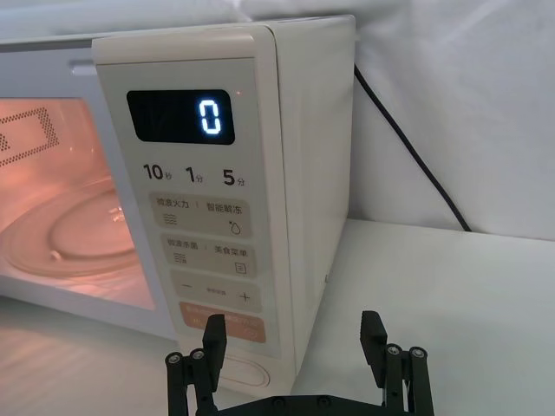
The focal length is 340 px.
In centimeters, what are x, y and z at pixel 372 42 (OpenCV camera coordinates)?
(10.1, -18.7, 37.2)

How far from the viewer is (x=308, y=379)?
0.916ft

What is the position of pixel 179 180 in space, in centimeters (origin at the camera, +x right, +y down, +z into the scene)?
(-5.1, -1.7, 17.2)

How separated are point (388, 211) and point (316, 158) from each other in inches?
10.81

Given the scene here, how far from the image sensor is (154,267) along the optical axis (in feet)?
0.702

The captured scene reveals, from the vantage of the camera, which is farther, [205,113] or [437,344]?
[437,344]

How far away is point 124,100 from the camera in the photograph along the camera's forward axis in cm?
15.9

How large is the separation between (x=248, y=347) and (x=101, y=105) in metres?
0.166

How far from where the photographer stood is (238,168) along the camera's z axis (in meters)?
0.158

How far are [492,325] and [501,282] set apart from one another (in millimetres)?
68

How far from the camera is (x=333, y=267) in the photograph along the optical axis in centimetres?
40.1

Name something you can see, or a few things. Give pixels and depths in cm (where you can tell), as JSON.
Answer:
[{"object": "black power cord", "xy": [412, 149]}, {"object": "button", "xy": [246, 373], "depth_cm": 23.8}]

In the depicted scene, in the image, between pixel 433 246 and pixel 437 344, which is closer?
pixel 437 344

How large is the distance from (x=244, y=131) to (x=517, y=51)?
0.330 m

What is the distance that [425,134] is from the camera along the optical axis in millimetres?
404

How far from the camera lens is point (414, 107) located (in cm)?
39.2

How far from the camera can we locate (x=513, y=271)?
0.374m

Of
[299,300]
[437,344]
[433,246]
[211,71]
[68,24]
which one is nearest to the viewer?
[211,71]
